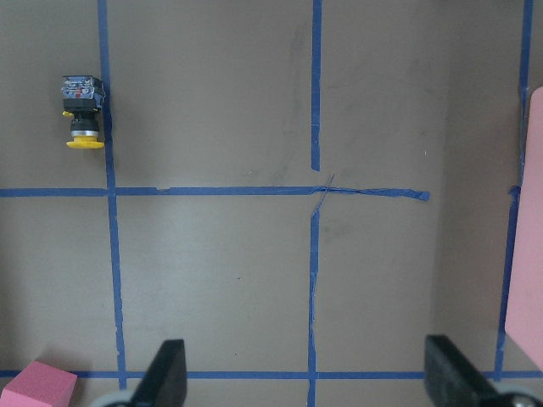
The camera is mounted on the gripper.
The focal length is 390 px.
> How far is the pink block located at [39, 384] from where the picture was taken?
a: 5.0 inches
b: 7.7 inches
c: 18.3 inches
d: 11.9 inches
c
